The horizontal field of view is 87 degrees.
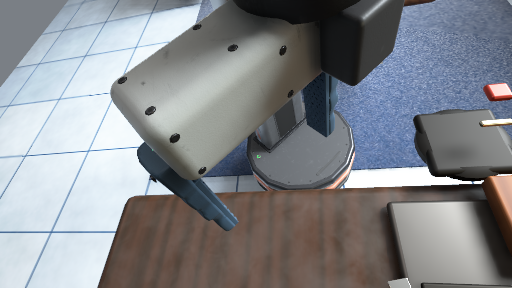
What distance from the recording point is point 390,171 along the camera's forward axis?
1320mm

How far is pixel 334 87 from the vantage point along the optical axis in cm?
18.2

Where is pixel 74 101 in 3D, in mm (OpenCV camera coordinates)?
(-1487, -348, 2219)

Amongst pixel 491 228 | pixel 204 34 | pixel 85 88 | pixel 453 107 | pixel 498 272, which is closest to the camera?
pixel 204 34

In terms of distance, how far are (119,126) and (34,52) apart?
1852 mm

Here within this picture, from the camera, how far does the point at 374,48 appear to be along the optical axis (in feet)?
0.388

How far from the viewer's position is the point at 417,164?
1.294m

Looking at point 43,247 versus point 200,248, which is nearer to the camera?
point 200,248

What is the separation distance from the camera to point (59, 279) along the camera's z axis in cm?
139.7

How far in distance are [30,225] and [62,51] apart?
1899 millimetres

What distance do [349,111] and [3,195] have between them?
2304mm

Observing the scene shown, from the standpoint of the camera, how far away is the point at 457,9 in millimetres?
1798

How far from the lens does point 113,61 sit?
2419mm

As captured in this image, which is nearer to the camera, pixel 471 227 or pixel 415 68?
pixel 471 227

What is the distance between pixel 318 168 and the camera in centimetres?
114.8

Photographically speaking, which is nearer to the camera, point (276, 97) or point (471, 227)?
point (276, 97)

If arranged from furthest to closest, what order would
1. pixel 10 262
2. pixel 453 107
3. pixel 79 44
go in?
pixel 79 44 > pixel 10 262 > pixel 453 107

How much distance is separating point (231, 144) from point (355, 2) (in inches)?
3.02

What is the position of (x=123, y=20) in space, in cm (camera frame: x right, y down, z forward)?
(-137.3, -128.0, 280.6)

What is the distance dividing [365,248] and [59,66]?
3.103 meters

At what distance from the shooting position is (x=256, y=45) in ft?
0.344

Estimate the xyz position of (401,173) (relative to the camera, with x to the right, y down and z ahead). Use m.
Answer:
(0.700, 0.142, 1.303)

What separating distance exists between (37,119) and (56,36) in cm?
129.4
